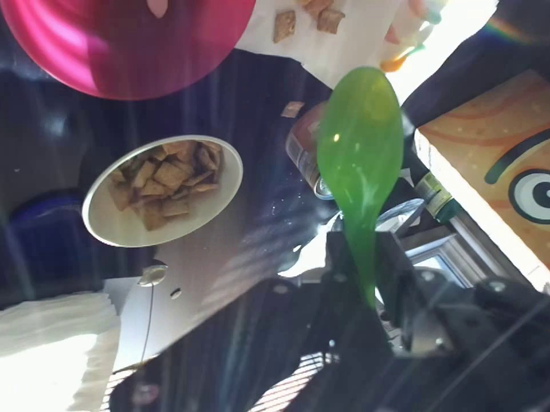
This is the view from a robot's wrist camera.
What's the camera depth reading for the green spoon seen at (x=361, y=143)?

about 15cm

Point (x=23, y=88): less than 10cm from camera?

no

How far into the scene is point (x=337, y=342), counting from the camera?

about 9cm

